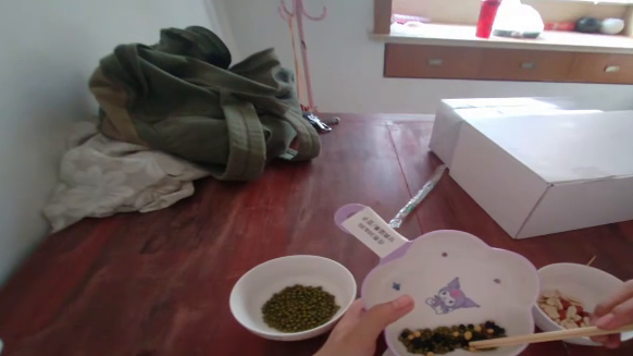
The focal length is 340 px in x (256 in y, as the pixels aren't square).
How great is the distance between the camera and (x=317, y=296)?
0.363m

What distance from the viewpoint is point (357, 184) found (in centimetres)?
59.5

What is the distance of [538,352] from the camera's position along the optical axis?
0.884 feet

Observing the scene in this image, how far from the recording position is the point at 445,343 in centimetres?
24.4

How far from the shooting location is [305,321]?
1.089 ft

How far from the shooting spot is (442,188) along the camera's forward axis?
0.571 m

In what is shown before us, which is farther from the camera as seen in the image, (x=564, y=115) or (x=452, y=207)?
(x=564, y=115)

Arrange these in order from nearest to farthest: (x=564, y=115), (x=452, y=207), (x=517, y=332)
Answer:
(x=517, y=332), (x=452, y=207), (x=564, y=115)

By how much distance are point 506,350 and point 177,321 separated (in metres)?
0.328

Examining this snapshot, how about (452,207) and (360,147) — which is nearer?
(452,207)

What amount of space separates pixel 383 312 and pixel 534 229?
32.1cm

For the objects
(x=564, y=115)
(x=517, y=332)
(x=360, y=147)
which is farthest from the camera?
(x=360, y=147)

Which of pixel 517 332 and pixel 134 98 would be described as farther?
pixel 134 98

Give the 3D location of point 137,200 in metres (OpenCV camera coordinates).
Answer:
(-0.243, 0.048, 0.556)

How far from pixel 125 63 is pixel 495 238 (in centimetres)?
61.5

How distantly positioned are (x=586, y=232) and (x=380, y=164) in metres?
0.381

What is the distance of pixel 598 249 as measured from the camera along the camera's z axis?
0.403 meters

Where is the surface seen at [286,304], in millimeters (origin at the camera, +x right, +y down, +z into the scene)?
(-35, 177, 357)

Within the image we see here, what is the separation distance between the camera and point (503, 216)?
0.453 meters

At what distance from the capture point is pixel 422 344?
246 millimetres

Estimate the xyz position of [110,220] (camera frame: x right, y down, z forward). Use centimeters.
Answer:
(-27.7, 8.3, 54.6)

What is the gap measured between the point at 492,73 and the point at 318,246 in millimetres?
1813

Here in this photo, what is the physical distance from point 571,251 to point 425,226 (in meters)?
0.213
